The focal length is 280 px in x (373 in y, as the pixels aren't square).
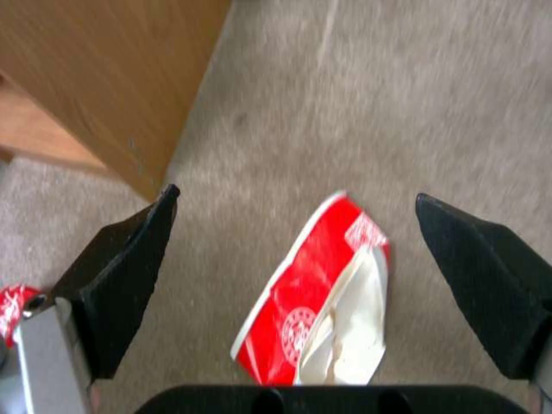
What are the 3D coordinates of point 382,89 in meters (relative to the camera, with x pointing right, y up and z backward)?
(0.129, 0.108, -0.344)

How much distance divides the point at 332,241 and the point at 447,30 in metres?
0.251

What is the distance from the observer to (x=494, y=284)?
8.1 cm

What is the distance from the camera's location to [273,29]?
44.1 centimetres

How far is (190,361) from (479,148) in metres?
0.348

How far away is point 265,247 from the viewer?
32.0cm

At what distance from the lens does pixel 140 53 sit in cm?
33.9

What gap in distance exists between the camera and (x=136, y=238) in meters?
0.090

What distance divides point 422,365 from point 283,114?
0.871 ft

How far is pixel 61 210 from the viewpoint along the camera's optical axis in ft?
1.484

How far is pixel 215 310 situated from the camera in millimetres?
313

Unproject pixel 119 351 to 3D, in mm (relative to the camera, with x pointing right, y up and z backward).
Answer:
(-46, -32, -81)

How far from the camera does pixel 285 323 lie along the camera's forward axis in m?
0.263

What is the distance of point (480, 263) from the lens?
8.6 centimetres

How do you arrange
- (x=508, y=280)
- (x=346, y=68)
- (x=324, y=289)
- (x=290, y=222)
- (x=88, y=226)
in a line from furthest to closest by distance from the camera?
(x=88, y=226) → (x=346, y=68) → (x=290, y=222) → (x=324, y=289) → (x=508, y=280)

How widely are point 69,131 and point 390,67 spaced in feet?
1.196

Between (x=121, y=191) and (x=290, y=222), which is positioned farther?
(x=121, y=191)

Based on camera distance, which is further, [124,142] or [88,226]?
[88,226]

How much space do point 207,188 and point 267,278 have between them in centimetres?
13.0

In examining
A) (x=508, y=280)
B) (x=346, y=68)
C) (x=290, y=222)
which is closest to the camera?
(x=508, y=280)

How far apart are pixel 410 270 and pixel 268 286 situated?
0.138 metres

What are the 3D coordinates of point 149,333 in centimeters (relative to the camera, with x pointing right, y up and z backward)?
(-15.1, -11.2, -32.8)
